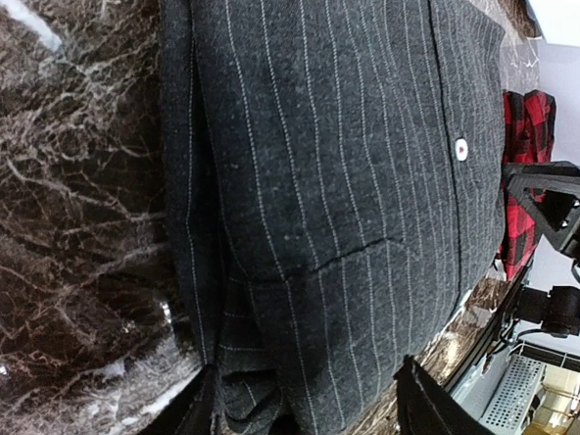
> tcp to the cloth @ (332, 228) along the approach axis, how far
0.029 m.
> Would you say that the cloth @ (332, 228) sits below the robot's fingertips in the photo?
No.
